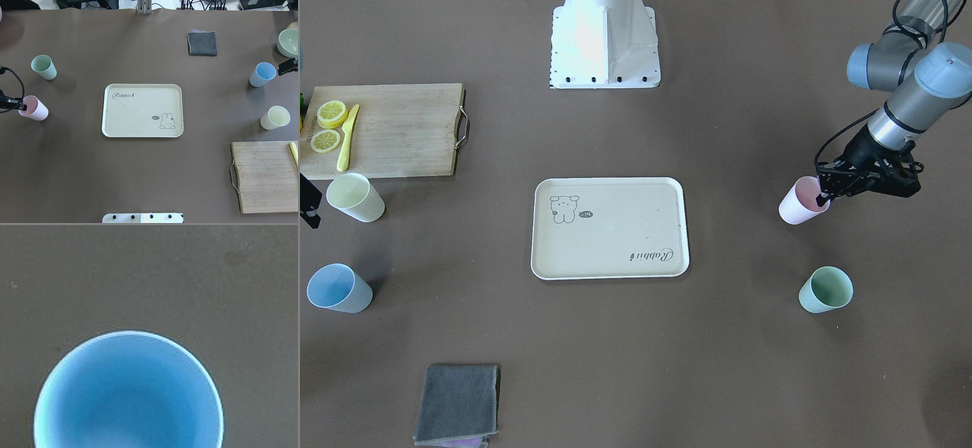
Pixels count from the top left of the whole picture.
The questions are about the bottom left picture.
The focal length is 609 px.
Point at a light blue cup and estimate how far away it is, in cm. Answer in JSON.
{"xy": [128, 426], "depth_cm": 32.8}
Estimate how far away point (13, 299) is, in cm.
34.3
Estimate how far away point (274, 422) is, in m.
0.330
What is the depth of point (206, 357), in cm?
33.8
